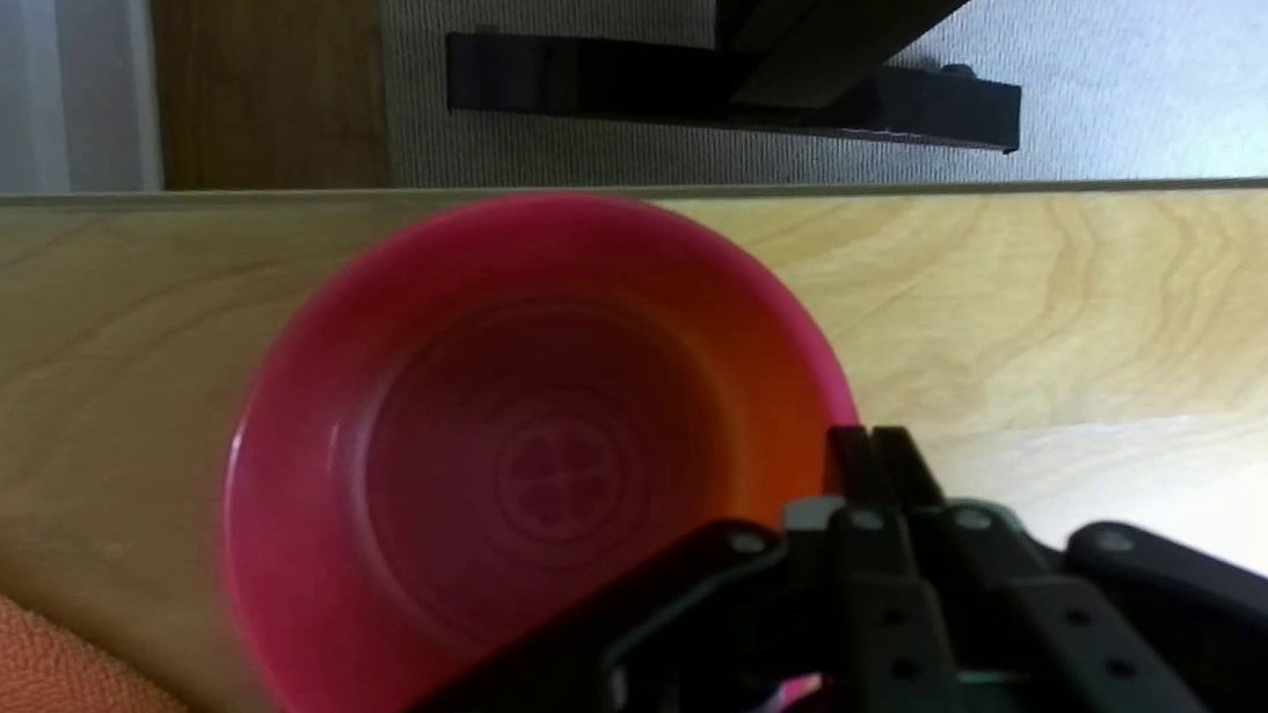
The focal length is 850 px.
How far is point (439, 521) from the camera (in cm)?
18.2
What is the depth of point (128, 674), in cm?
19.0
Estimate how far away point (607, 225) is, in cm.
16.5
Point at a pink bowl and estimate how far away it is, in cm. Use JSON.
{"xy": [565, 475], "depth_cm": 19.1}
